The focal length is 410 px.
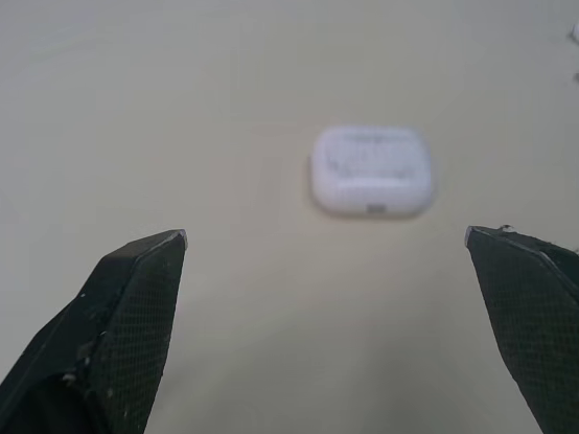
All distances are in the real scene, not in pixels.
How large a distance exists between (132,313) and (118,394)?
12 mm

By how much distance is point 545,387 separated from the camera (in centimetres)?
7.0

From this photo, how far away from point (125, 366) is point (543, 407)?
0.231ft

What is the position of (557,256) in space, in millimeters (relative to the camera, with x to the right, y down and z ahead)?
(48, 7, 73)

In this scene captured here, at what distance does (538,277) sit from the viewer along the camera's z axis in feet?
0.238

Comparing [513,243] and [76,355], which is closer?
[76,355]

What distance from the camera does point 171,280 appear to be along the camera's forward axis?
8.8 centimetres

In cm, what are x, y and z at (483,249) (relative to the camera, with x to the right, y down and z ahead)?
(4.4, 0.7, 9.4)

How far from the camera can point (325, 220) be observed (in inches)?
6.68

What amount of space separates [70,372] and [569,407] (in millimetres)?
75

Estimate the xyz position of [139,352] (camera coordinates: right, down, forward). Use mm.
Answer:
(-26, 23, 71)

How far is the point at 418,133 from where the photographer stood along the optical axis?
0.202 metres

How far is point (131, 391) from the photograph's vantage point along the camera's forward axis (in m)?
0.068

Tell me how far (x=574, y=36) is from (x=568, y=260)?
0.262 metres

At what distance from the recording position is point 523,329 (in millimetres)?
77

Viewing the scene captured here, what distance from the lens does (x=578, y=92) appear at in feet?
0.737

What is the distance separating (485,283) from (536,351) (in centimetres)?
2.1

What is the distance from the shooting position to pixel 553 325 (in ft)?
0.225
